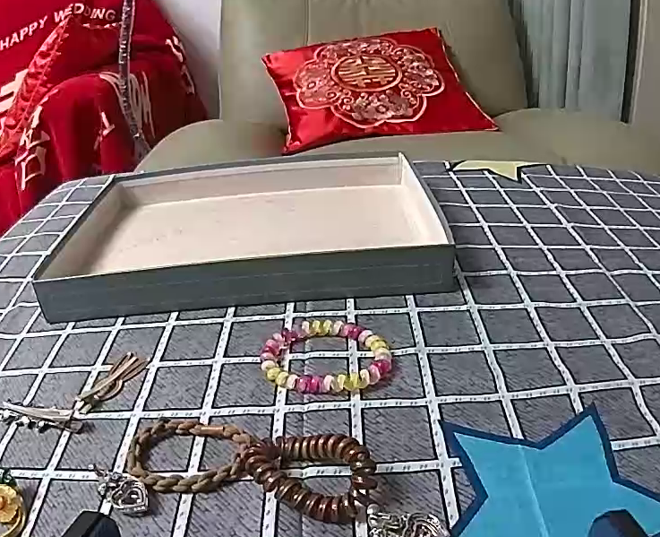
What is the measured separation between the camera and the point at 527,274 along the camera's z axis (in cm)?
38.3

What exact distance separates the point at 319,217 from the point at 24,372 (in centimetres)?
27.1

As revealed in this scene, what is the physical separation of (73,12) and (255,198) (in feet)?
4.406

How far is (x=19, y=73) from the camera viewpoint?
1.430 m

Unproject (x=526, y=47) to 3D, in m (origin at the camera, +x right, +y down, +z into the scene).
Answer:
(0.528, -0.633, 1.381)

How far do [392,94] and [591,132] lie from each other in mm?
394

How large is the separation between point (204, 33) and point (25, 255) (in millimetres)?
1452

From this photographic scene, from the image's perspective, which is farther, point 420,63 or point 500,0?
point 500,0

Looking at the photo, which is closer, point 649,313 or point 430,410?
point 430,410

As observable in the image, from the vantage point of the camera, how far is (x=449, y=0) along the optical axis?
1303 mm

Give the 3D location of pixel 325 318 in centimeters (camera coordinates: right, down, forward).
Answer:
(-0.3, 3.1, 34.3)

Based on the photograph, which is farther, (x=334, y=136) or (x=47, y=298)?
(x=334, y=136)

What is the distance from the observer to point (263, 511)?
21.7 cm

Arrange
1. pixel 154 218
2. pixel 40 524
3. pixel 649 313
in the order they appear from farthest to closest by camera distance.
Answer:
pixel 154 218 > pixel 649 313 > pixel 40 524

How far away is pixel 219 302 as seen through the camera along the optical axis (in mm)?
358

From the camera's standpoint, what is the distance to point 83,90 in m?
0.969

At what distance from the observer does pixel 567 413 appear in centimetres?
25.7

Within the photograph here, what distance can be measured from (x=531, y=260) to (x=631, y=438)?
0.614 feet

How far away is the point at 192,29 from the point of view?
167.5 cm

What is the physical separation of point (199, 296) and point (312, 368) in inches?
3.98

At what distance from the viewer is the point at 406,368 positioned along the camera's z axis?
0.296 meters

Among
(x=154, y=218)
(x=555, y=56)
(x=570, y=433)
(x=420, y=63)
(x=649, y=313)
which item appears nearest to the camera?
(x=570, y=433)

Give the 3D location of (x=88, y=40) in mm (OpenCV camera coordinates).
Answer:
(-553, -545, 1116)
